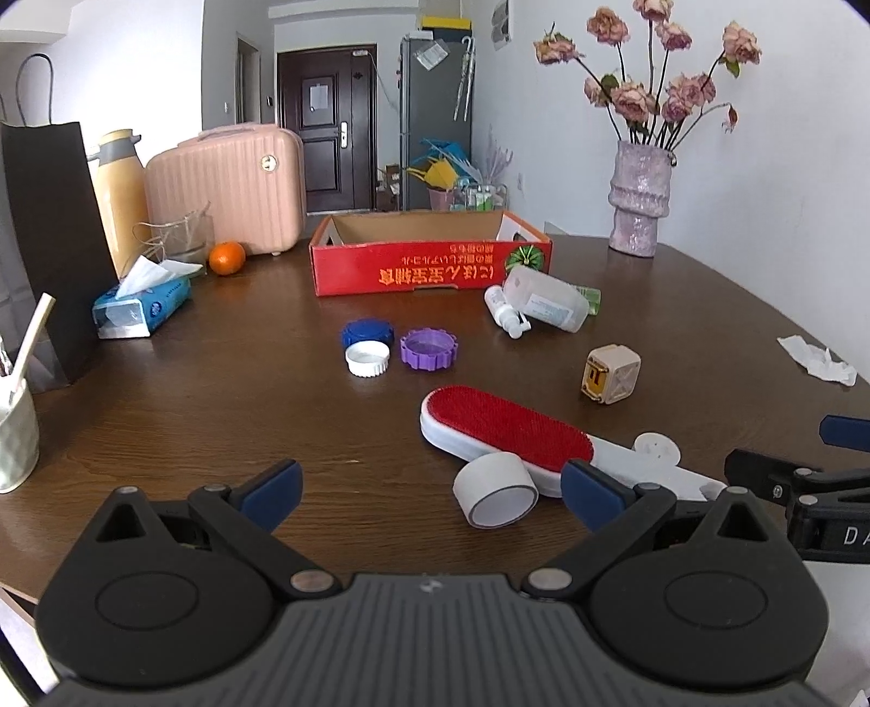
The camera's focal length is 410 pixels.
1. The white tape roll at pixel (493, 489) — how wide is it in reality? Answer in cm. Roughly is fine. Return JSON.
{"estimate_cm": 4}
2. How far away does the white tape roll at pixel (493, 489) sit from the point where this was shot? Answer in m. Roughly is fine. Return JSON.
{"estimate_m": 0.21}
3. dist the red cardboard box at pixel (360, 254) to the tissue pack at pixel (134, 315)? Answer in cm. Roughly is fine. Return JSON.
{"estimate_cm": 31}
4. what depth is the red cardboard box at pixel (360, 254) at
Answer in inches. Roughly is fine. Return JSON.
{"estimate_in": 20}
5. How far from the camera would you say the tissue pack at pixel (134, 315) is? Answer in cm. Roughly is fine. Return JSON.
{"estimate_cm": 42}
